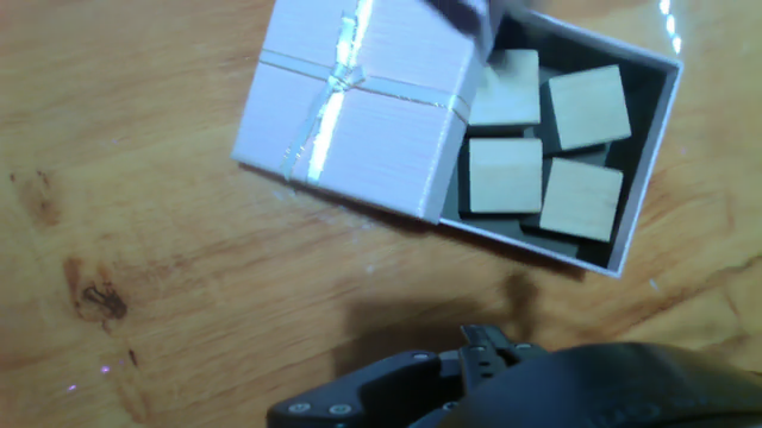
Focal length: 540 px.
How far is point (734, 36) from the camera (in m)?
0.433
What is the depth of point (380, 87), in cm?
33.4
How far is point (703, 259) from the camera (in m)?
0.438
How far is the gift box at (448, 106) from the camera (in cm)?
36.1
